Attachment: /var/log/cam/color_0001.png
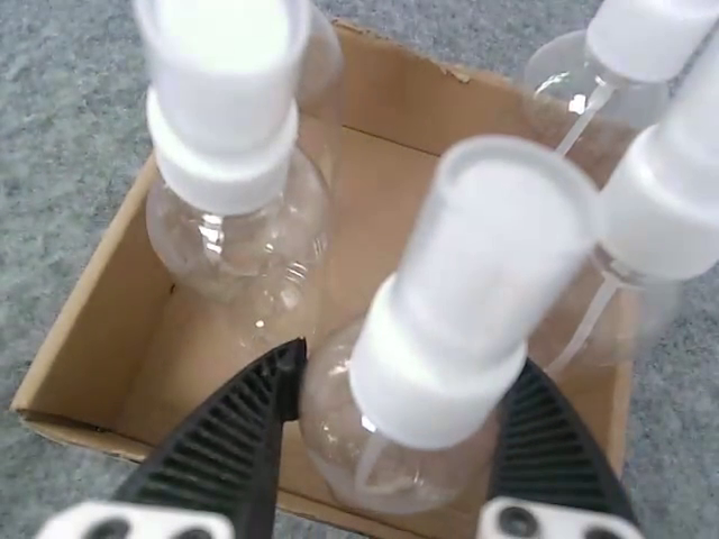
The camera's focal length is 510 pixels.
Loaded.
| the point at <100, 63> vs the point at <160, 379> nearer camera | The point at <160, 379> |
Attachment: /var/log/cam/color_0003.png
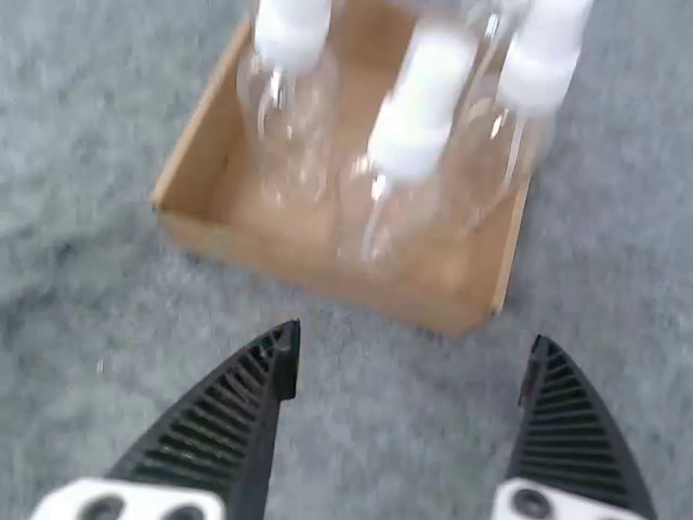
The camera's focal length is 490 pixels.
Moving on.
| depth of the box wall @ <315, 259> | 24.1 centimeters |
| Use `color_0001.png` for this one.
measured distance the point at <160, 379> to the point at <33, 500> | 6.4 centimeters |
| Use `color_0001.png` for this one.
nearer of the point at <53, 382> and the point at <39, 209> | The point at <53, 382> |
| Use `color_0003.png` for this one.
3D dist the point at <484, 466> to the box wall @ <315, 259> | 13.1 centimeters |
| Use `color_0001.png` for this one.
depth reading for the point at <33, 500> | 20.0 centimeters |
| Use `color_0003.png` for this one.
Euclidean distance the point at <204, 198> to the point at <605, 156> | 25.5 centimeters |
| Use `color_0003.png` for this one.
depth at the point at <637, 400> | 26.5 centimeters |
